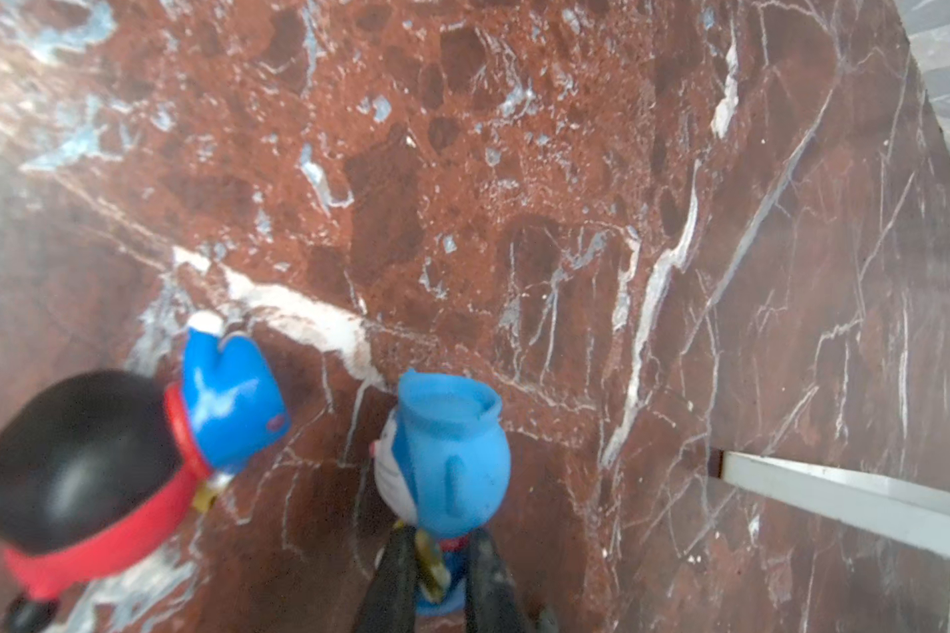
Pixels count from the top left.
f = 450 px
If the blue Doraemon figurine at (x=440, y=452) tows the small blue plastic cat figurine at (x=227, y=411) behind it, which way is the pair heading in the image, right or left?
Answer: right
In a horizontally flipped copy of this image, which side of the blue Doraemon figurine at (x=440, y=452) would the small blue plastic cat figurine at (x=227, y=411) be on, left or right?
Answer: right
